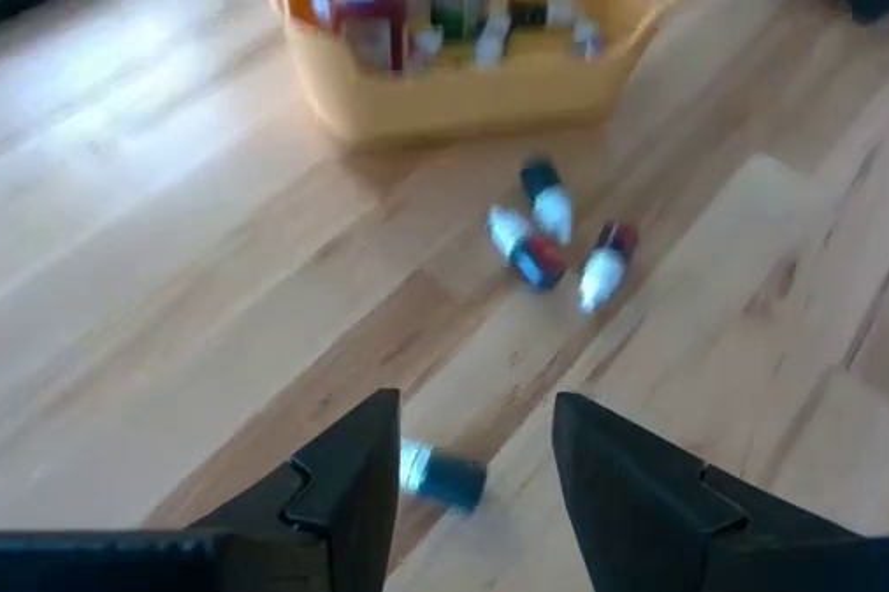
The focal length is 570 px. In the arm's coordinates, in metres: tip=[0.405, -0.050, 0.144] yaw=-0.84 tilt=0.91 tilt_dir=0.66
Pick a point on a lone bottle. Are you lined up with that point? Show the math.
Lone bottle: pixel (440, 475)
Where the gripper would land if lowered straight down: (427, 550)
Error right in the picture ≈ 0.003 m
Error up in the picture ≈ 0.026 m
Picture right, in the arm's axes = (cos(yaw), sin(yaw)) = (cos(-0.84), sin(-0.84)) = (0.667, -0.745)
Picture up, in the arm's axes = (-sin(yaw), cos(yaw)) = (0.745, 0.667)
Move = error right × picture right + error up × picture up = 0.003 × (0.667, -0.745) + 0.026 × (0.745, 0.667) = (0.021, 0.015) m
Goal = tip + move = (0.405, -0.050) + (0.021, 0.015) = (0.426, -0.035) m
Length of the move = √(0.021² + 0.015²) = 0.026 m
Lined up (within 0.02 m)? 0.026 ≥ 0.02, so no
